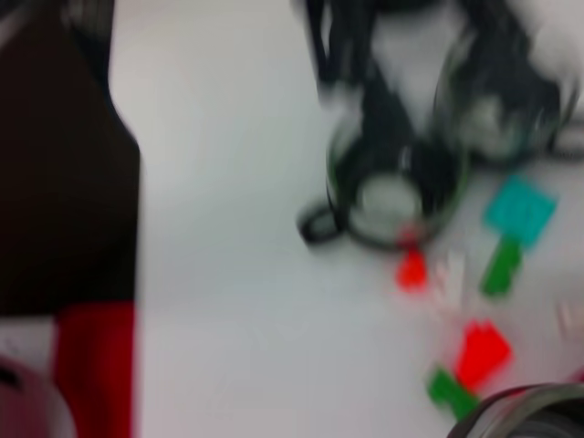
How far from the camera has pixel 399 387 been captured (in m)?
0.30

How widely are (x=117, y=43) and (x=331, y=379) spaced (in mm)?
289

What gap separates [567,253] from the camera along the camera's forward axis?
325mm

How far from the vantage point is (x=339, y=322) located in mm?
319

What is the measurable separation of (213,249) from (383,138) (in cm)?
12.4

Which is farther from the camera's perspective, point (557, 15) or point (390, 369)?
point (557, 15)

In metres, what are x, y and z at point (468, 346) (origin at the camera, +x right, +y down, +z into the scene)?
(0.091, 0.066, 0.296)

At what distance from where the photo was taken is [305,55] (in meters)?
0.39

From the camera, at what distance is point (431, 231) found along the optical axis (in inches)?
12.02

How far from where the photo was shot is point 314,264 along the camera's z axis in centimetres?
33.4

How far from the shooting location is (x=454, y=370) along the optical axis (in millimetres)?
304

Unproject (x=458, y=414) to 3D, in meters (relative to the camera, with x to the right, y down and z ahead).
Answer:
(0.083, 0.099, 0.287)

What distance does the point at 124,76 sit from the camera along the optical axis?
0.40 metres

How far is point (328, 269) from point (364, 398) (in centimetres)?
7.6

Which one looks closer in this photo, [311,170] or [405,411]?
[405,411]

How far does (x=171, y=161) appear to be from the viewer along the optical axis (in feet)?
1.22

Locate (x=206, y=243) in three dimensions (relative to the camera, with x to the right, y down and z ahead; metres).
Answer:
(-0.057, 0.013, 0.345)

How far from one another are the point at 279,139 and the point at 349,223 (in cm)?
8.7

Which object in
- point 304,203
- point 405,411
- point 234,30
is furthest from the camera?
point 234,30

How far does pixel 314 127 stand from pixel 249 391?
0.572 ft

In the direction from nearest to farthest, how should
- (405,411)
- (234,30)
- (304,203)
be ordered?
(405,411), (304,203), (234,30)

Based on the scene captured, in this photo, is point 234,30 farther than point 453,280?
Yes

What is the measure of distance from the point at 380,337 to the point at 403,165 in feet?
0.34
